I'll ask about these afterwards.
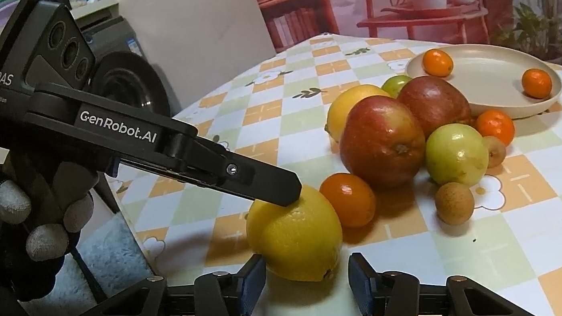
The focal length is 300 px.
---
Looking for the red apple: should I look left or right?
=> right
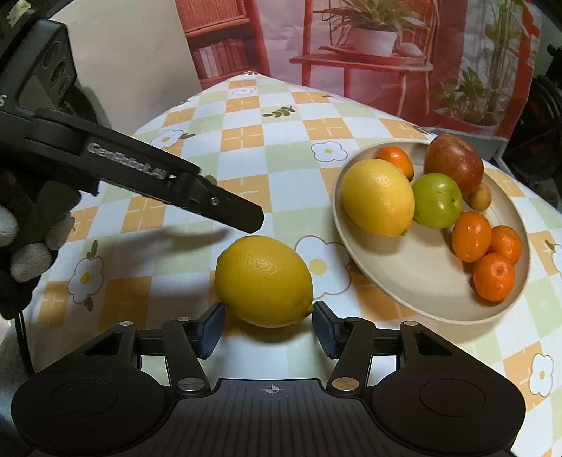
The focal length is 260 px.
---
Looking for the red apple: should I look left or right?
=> right
